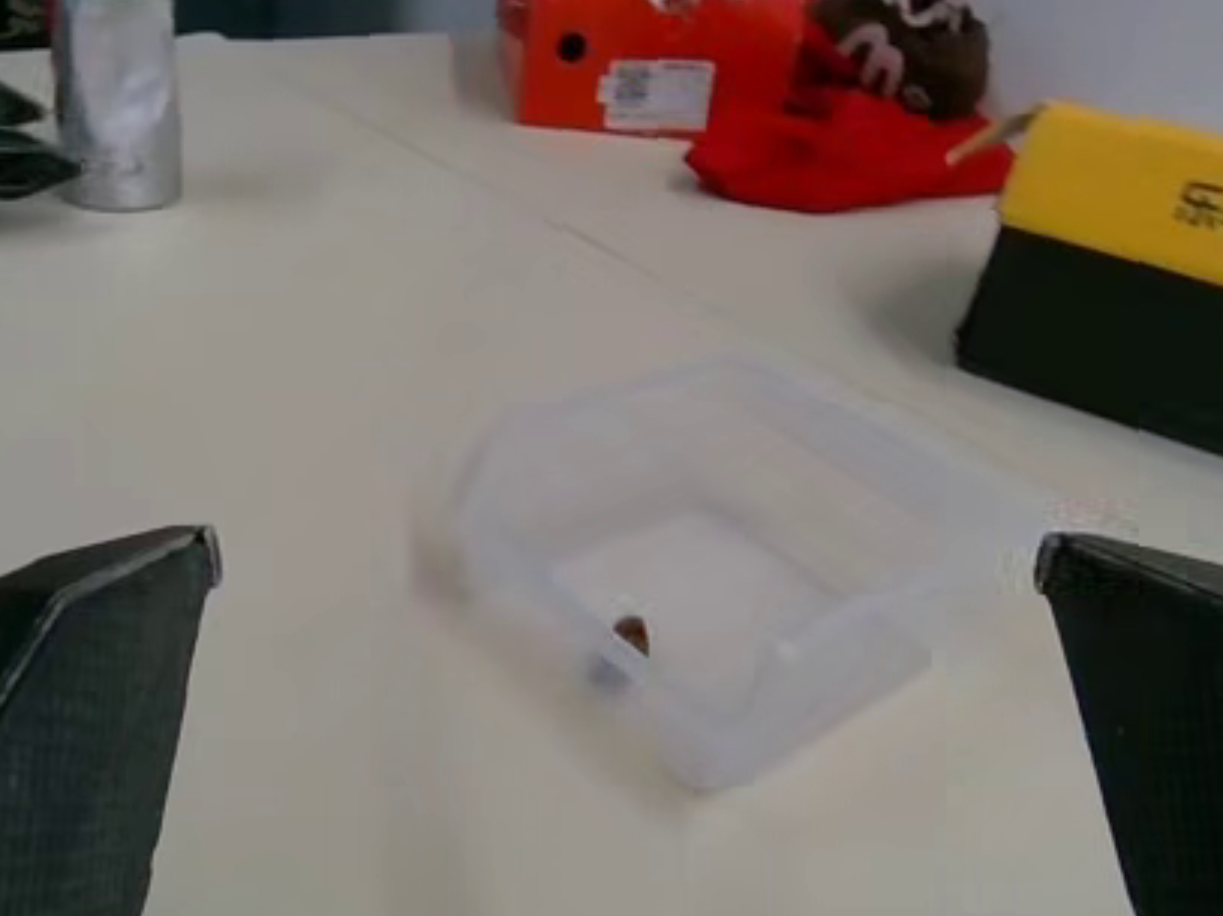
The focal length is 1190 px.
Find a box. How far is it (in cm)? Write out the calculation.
Position in the image: (638, 22)
Endpoints: (500, 13), (799, 42)
Span in the image = √((799 - 500)² + (42 - 13)²) = 300 px
True span ≈ 17.7 cm
Distance = focal length · true span / span in the image = 1190 · 17.7 / 300 = 70.2 cm
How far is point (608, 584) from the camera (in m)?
0.319
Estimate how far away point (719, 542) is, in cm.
34.1
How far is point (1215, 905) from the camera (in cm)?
7.4
